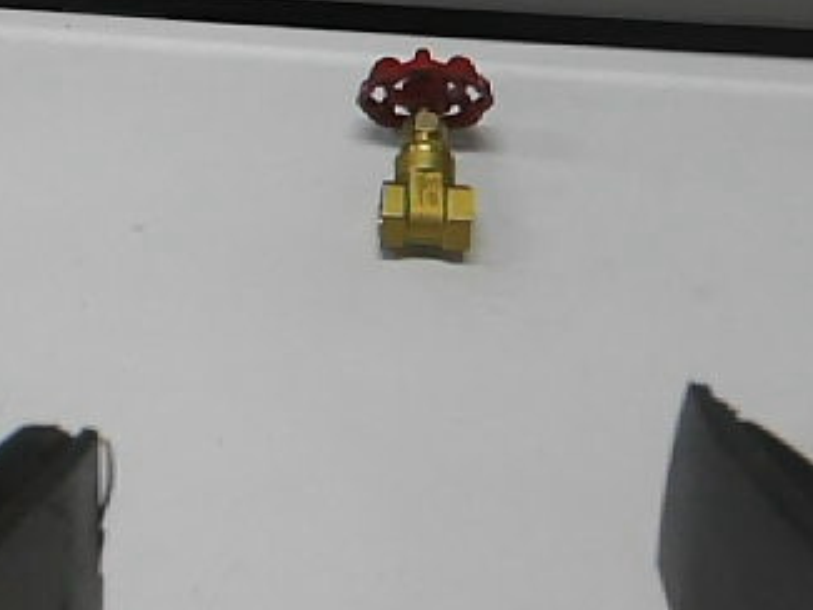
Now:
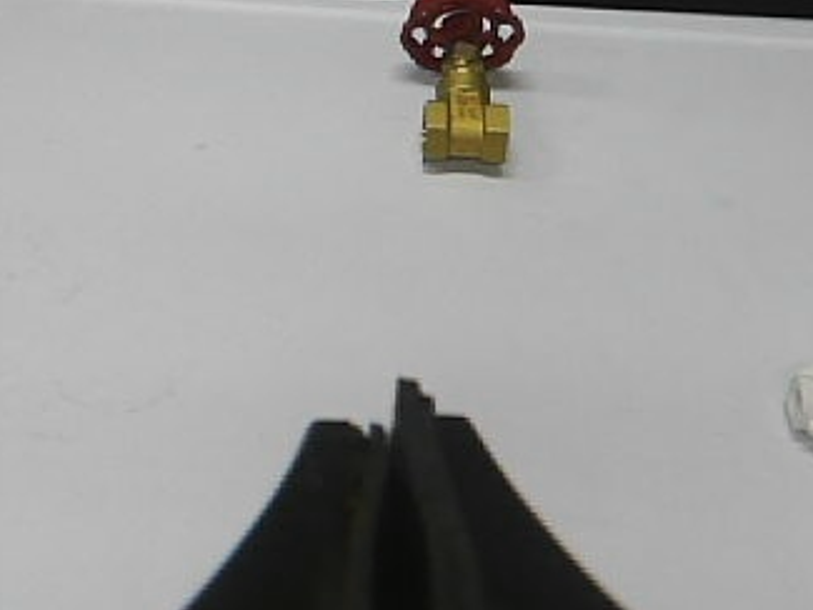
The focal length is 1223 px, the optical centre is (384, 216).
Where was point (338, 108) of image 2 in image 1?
[290, 177]
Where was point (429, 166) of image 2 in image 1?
[384, 251]
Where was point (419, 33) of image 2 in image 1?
[378, 93]
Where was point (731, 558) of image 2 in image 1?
out of view
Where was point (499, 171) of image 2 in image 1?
[460, 257]
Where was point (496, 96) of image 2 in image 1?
[461, 171]
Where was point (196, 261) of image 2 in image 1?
[128, 375]
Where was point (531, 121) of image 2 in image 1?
[499, 193]
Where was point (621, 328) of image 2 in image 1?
[584, 457]
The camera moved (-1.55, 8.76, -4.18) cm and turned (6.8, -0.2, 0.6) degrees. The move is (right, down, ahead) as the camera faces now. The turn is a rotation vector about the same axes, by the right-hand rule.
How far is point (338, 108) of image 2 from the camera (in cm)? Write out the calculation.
In image 1: (290, 177)
Lens distortion: small
Corrected for the turn = (290, 177) rotated by (-6.8, 0.2, -0.6) degrees = (294, 323)
Disparity in y = 323 - 108 = 215 px
Pixels from centre = 323 - 216 = 107 px
Depth = (focal length * move down - pixels from centre * move ahead) / disparity = (1223 * 8.76 - 107 * (-4.18)) / 215 = (10713.48 - (-447.26)) / 215 = 11160.74 / 215 = 51.9 cm
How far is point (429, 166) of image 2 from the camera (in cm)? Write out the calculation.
In image 1: (384, 251)
Lens distortion: small
Corrected for the turn = (384, 251) rotated by (-6.8, 0.2, -0.6) degrees = (389, 397)
Disparity in y = 397 - 166 = 231 px
Pixels from centre = 397 - 216 = 181 px
Depth = (focal length * move down - pixels from centre * move ahead) / disparity = (1223 * 8.76 - 181 * (-4.18)) / 231 = (10713.48 - (-756.58)) / 231 = 11470.06 / 231 = 49.7 cm
